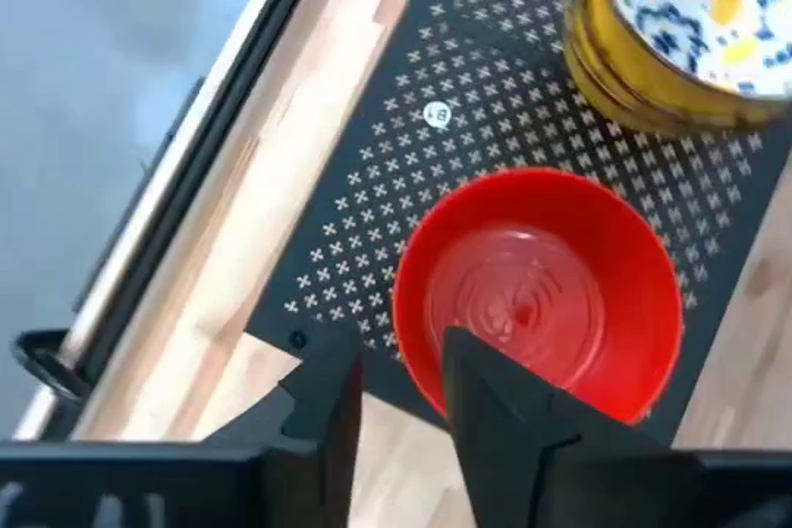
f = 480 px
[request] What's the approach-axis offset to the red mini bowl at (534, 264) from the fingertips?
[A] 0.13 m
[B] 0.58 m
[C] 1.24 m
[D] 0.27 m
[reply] A
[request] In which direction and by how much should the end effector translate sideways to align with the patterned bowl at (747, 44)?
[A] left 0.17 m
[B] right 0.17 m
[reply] B
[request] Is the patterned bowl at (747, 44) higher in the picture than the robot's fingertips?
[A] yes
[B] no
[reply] A
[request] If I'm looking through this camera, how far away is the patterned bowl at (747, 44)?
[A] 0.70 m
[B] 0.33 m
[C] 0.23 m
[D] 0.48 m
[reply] C
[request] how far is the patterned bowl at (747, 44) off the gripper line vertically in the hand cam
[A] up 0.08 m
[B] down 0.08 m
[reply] A
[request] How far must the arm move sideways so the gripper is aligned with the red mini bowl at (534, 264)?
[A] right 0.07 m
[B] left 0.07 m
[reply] A
